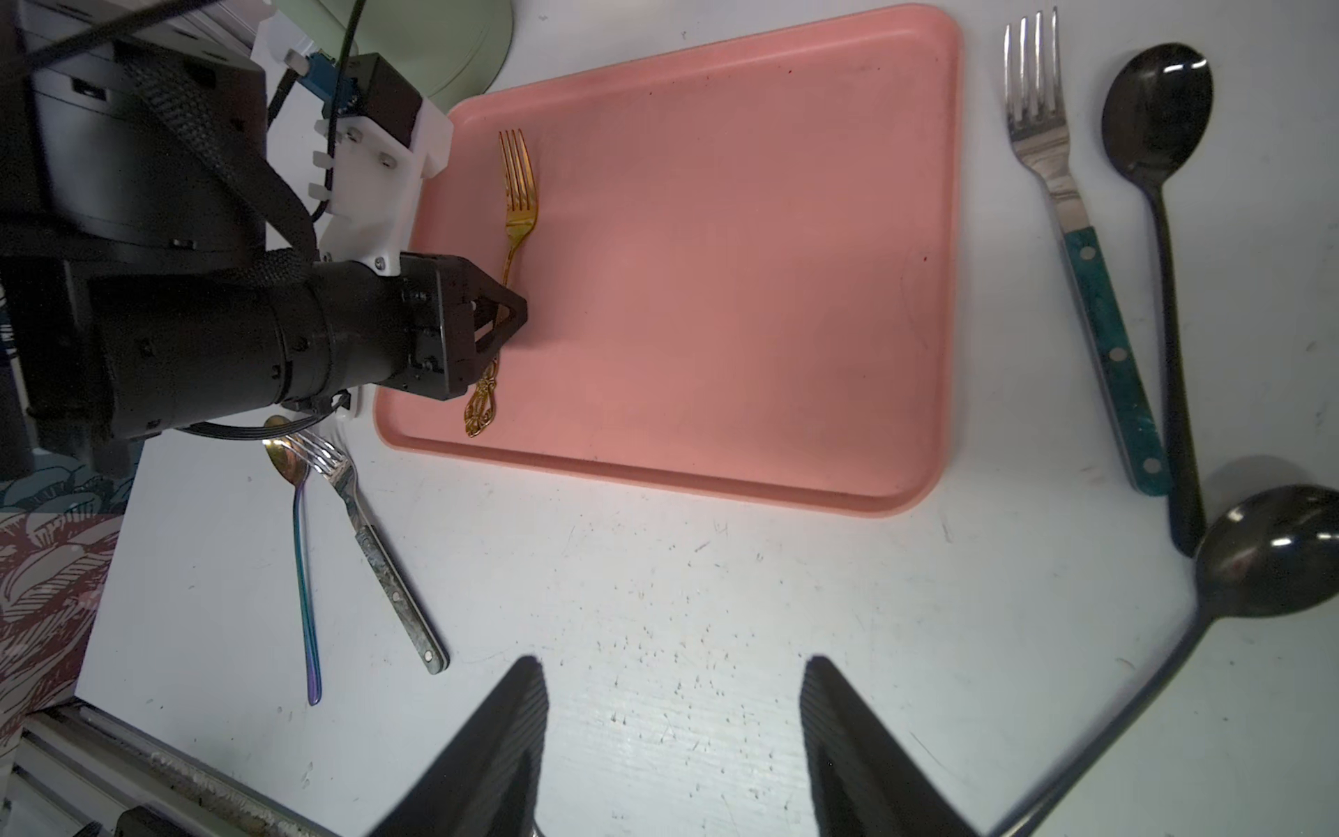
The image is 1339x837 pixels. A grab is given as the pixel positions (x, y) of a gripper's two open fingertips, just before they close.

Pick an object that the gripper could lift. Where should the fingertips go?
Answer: [[1068, 131], [1234, 119]]

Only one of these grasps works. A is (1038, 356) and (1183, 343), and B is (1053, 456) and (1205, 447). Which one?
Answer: A

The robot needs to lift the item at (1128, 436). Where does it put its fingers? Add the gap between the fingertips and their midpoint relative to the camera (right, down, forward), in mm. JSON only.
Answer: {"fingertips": [[1062, 358], [1153, 341]], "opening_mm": 34, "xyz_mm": [198, -27, 213]}

